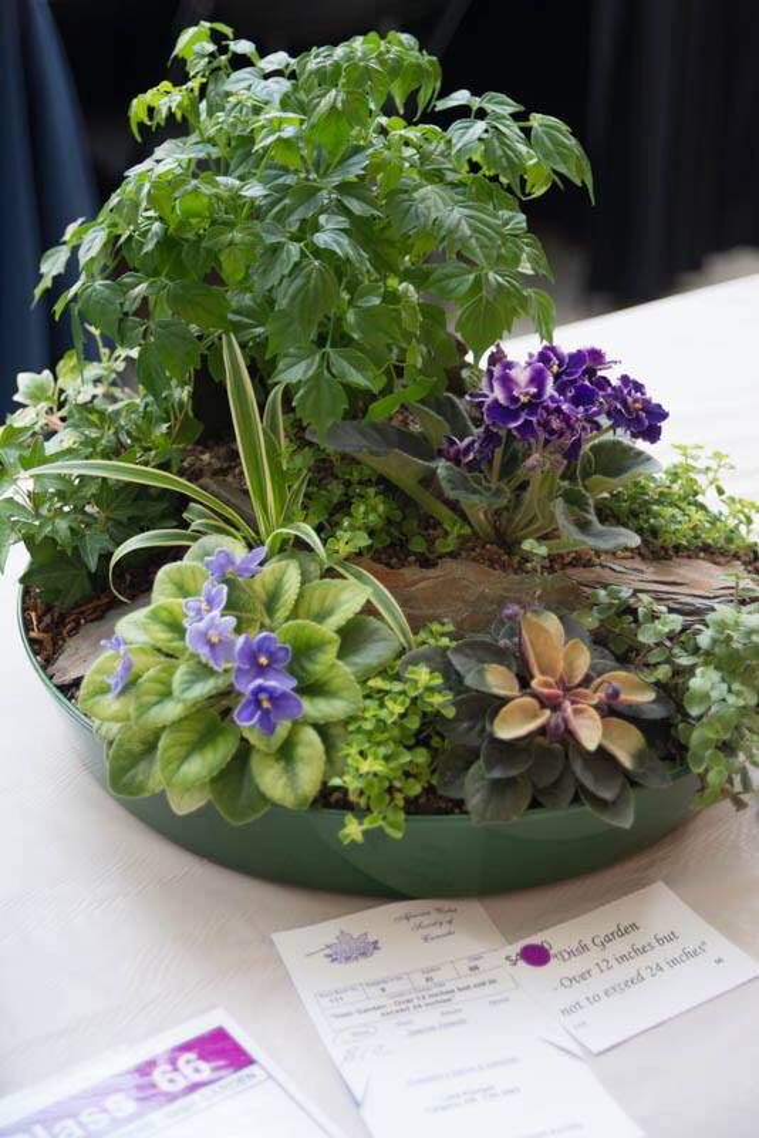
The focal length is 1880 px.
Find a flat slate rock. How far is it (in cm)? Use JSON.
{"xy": [562, 589], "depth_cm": 108.9}
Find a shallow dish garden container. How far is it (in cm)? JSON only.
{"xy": [405, 858], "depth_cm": 100.4}
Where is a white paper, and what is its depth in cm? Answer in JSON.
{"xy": [405, 980], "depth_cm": 98.2}
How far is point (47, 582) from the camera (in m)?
1.160
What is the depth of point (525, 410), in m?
1.048
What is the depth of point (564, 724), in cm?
98.0
